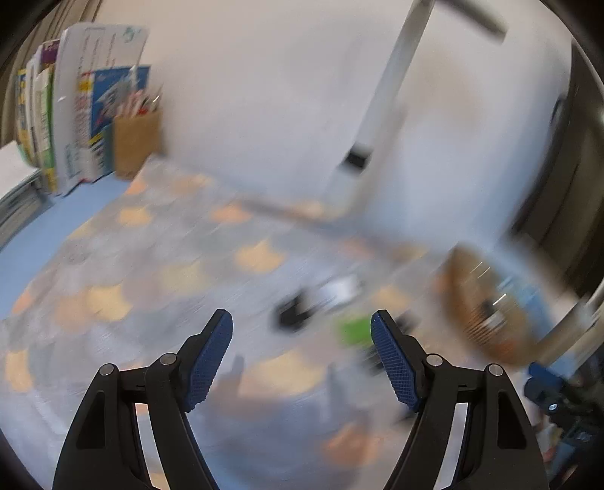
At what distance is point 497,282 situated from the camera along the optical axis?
36.9 centimetres

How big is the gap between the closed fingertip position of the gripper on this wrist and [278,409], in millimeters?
99

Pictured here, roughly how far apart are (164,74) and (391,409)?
0.615m

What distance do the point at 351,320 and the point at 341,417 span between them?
4.54 inches

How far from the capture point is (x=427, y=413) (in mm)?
46

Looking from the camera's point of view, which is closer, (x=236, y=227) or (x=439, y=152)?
(x=236, y=227)

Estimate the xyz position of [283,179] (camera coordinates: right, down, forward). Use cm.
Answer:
(-2.8, -13.2, 41.1)

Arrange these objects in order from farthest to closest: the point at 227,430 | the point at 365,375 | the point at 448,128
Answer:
the point at 448,128 → the point at 365,375 → the point at 227,430

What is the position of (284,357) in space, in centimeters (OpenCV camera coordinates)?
(-1.3, 9.7, 19.8)

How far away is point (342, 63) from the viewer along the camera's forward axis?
0.897 feet

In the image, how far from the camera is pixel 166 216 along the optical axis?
286 millimetres

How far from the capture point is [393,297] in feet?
0.998

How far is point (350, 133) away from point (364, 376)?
356 mm

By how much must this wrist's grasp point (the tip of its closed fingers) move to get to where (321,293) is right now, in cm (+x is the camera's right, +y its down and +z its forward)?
(2.6, 1.4, 13.6)

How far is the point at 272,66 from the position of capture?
0.943 feet

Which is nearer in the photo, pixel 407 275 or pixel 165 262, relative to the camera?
pixel 165 262

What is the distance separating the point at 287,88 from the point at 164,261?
1.041 ft

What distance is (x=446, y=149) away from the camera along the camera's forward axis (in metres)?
0.331

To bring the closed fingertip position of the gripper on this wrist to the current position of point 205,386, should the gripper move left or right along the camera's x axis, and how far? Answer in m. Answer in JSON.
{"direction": "left", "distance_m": 0.036}

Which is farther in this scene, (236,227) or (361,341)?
(236,227)

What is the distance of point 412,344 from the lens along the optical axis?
0.079m

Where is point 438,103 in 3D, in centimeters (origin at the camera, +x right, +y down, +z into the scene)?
(23.9, -25.5, 28.4)

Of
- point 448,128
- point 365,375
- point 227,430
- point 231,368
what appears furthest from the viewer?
point 448,128

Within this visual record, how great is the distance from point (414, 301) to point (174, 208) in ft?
1.253

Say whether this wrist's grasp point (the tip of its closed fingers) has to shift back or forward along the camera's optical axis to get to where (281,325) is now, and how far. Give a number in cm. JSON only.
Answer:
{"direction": "forward", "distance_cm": 8.1}

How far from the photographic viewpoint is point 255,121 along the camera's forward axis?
34.9 centimetres

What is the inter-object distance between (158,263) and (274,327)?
0.147 m
